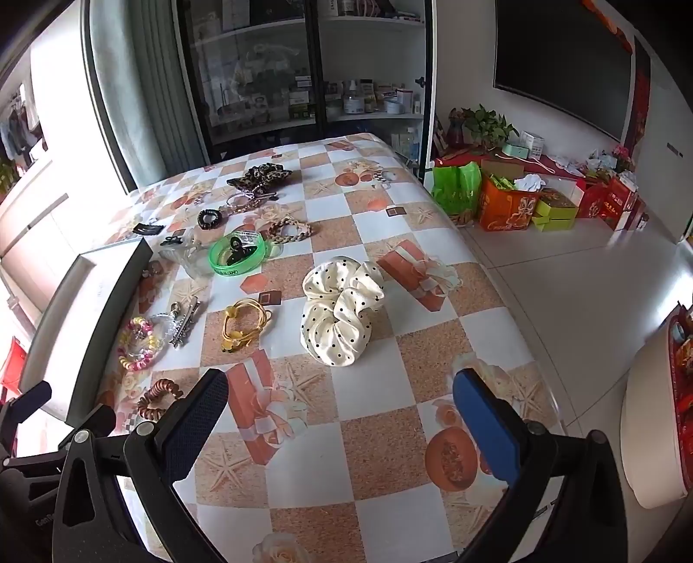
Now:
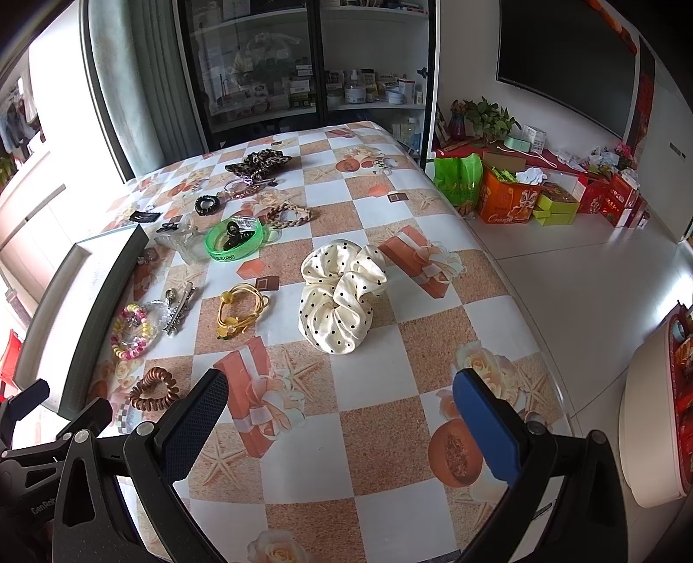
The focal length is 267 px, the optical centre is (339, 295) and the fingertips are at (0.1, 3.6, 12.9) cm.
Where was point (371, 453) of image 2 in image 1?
[371, 459]
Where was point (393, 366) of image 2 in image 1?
[391, 377]
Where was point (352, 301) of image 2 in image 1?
[351, 316]
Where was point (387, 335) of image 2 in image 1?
[386, 348]
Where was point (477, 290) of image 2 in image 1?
[473, 303]
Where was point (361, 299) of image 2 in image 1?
[360, 314]
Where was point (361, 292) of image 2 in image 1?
[360, 308]
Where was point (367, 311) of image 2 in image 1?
[365, 325]
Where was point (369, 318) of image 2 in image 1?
[368, 332]
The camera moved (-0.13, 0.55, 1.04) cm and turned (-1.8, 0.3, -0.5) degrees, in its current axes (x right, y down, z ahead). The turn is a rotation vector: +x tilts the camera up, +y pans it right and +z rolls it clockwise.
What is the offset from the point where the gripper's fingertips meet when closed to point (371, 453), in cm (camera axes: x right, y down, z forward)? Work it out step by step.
In image 1: (371, 459)
Lens distortion: too large to triangulate
Depth by eye ≈ 16.3 cm
Right of the camera ≈ 2.3 cm
Down from the camera ≈ 11.1 cm
From the fingertips = (right, down, depth) − fingertips = (2.3, 11.1, 16.3) − (0.1, 3.6, 12.9) = (2.2, 7.5, 3.4) cm
Is that point where the fingertips would close? no
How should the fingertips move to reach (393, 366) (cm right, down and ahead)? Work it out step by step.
In image 1: (391, 377)
Lens distortion: small
Corrected for the turn = (391, 377) rotated by (1.8, -0.3, 0.5) degrees = (388, 368)
Parallax in x = 388 − 393 = -5 px, too small to triangulate
Depth by eye ≈ 20.4 cm
Right of the camera ≈ 4.3 cm
Down from the camera ≈ 5.6 cm
From the fingertips = (right, down, depth) − fingertips = (4.3, 5.6, 20.4) − (0.1, 3.6, 12.9) = (4.2, 2.0, 7.5) cm
Is that point where the fingertips would close? no
